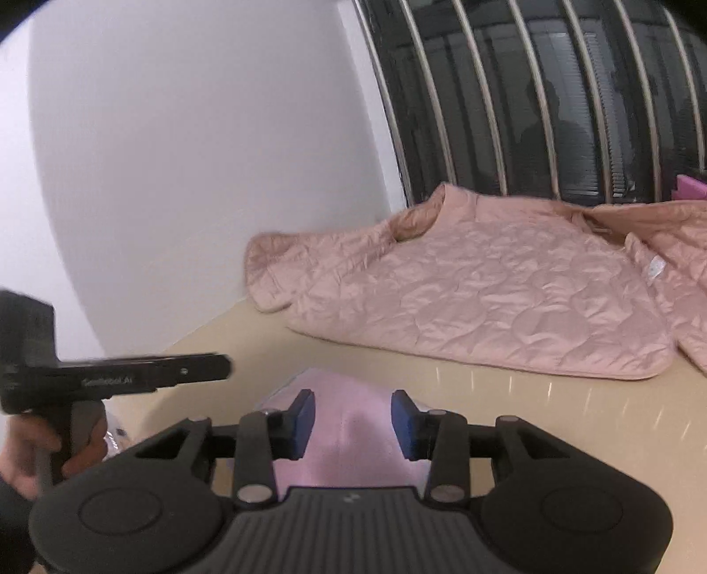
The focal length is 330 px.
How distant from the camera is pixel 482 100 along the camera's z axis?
0.617m

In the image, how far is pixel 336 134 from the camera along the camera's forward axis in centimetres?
79.7

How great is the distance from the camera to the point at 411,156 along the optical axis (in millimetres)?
829

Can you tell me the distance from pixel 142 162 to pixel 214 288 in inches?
11.26

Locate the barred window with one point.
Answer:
(553, 97)

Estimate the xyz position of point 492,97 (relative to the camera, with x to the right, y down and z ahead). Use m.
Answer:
(0.325, -0.522, 0.592)

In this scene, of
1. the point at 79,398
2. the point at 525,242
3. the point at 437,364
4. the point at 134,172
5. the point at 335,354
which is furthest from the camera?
the point at 525,242

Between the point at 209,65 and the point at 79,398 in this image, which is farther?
the point at 209,65

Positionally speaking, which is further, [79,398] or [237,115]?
[237,115]

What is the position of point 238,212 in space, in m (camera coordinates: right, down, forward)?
(-0.236, -0.217, 0.614)

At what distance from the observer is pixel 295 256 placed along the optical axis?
28.03 inches

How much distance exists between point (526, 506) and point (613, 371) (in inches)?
10.44

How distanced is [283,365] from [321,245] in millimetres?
429

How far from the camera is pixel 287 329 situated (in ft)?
1.536

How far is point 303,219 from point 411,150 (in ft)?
1.219

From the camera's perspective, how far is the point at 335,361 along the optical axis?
365 mm

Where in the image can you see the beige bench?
(508,411)

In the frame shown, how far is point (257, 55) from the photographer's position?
0.556 m

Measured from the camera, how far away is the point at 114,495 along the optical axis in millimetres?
43
